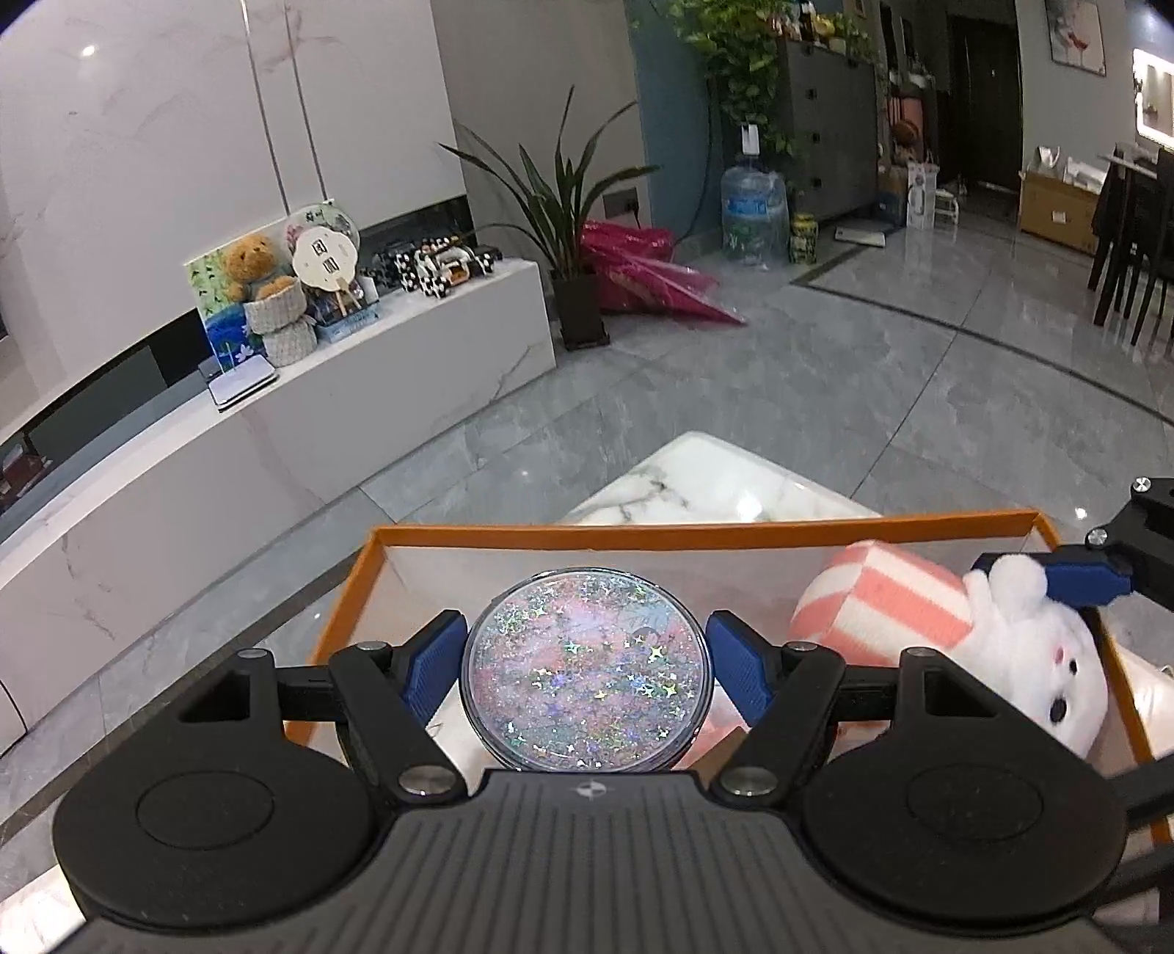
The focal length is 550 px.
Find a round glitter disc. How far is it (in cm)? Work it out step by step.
Location: (588, 672)
Edge pixels: (460, 670), (712, 670)
Size in the image = 712 - 460 = 252 px
Actual size ~ 6.4 cm
Distance from the camera = focal length * actual size / size in the image = 550 * 6.4 / 252 = 14.0 cm
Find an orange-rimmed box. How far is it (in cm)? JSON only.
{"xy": [661, 534], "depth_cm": 19.6}
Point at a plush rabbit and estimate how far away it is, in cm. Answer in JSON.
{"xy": [1028, 654], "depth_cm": 9.8}
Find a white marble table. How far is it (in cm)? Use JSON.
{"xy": [720, 485], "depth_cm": 39.3}
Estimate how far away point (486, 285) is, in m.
1.199
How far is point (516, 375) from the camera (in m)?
1.363
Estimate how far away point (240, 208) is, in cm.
91.4
